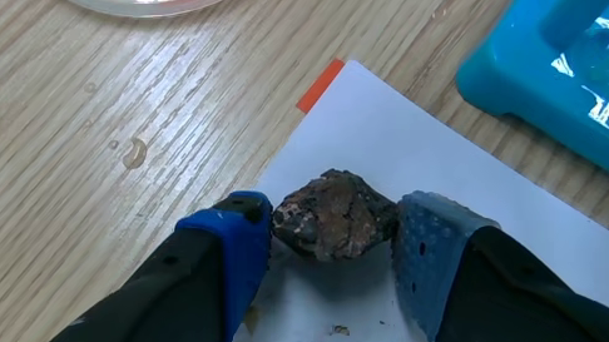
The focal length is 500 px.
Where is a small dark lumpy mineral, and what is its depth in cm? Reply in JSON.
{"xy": [336, 218], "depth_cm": 12.1}
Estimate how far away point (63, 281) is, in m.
0.12
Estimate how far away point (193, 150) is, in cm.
13.1
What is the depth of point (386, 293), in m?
0.12
